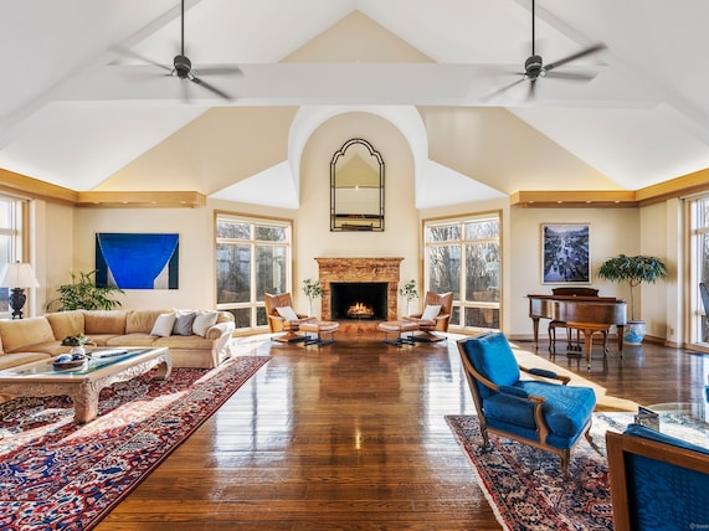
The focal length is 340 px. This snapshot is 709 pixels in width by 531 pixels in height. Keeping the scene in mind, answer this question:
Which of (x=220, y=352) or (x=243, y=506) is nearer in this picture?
(x=243, y=506)

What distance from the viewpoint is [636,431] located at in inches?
49.7

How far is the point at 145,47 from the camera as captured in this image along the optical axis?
4837mm

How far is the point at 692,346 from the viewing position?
6197 mm

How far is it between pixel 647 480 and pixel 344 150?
8.40 meters

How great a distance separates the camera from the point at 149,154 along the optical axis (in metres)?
6.81

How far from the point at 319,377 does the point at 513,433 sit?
8.96 ft

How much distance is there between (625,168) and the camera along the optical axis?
643cm

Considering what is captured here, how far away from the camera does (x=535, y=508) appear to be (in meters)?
2.14

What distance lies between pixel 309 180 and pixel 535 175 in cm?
513

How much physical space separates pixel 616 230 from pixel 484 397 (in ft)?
21.9

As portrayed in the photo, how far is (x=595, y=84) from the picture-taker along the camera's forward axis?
426cm

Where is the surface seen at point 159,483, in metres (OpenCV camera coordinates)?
(-1.37, 1.54, 2.41)

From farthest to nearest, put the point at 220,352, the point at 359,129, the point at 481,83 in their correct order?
the point at 359,129
the point at 220,352
the point at 481,83

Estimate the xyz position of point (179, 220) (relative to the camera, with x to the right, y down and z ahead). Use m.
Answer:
(-3.67, -0.95, 7.19)

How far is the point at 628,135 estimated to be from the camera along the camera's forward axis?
225 inches

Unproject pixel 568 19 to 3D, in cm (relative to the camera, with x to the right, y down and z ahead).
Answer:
(286, -330, 453)

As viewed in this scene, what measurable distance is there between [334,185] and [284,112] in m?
2.26

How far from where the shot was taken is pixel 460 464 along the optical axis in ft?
8.59

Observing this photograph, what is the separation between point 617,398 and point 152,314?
6727 mm

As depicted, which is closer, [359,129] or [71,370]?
[71,370]

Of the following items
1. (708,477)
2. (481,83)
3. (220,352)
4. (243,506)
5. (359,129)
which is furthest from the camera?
(359,129)

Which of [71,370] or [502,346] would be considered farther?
[71,370]
